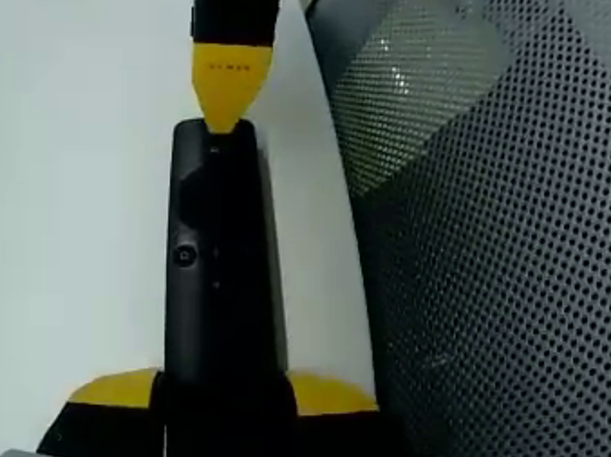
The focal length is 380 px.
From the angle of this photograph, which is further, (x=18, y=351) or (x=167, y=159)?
(x=167, y=159)

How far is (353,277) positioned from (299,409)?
0.07 meters

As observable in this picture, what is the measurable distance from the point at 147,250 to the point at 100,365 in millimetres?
52

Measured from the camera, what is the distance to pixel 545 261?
12.1 cm

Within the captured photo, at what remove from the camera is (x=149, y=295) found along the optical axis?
139mm

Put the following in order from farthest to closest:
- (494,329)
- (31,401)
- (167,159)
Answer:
(167,159), (494,329), (31,401)

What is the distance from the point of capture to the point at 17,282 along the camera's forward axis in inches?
5.05

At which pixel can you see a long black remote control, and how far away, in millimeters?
(217, 297), 120 millimeters

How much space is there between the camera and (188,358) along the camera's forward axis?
0.11 m

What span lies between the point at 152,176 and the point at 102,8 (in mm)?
172

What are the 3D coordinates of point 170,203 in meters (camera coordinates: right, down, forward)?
(-0.050, -0.009, 0.135)

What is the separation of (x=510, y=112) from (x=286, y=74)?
124 millimetres

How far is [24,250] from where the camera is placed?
135 mm

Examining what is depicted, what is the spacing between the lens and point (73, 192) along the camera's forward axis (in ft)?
0.50

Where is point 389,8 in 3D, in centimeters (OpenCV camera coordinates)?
(5.5, -12.5, 19.3)

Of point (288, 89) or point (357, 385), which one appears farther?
point (288, 89)

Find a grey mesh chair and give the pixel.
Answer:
(532, 242)

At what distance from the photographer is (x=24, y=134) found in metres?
0.16

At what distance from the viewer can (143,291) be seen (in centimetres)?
13.9
